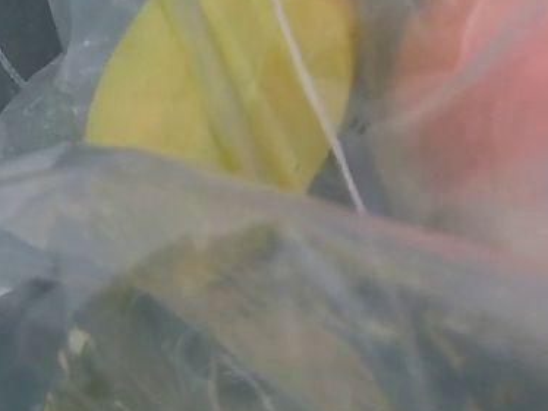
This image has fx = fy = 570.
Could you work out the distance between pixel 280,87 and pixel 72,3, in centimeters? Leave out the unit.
7.7

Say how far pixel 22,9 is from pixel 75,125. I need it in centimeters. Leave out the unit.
4.3

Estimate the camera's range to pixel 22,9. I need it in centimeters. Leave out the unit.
18.2

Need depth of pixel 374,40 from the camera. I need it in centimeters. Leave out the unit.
16.6

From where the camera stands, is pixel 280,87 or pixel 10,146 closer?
pixel 280,87

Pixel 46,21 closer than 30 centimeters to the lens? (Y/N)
Y

